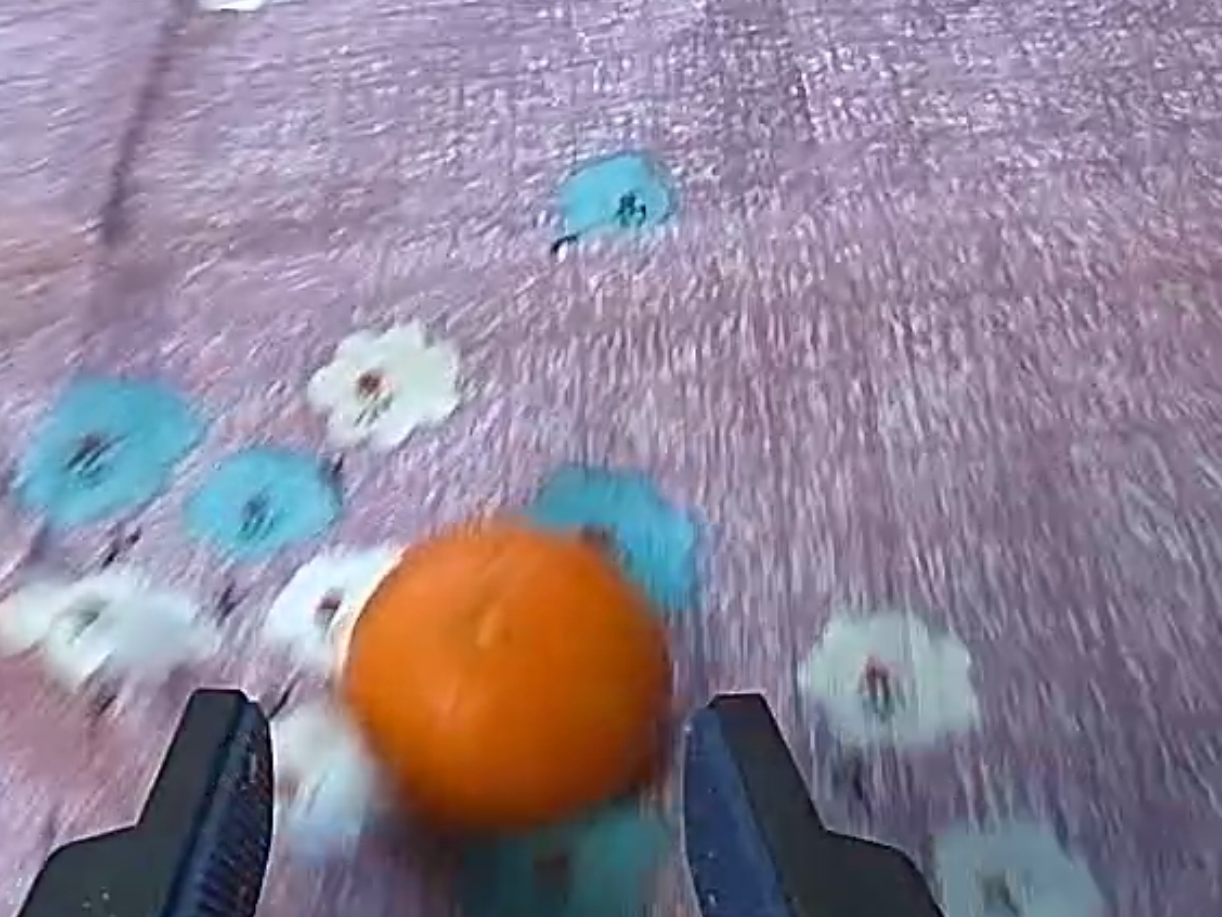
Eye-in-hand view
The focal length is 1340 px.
the small orange breadth = 3 cm.
viewer distance to the small orange = 13 cm.
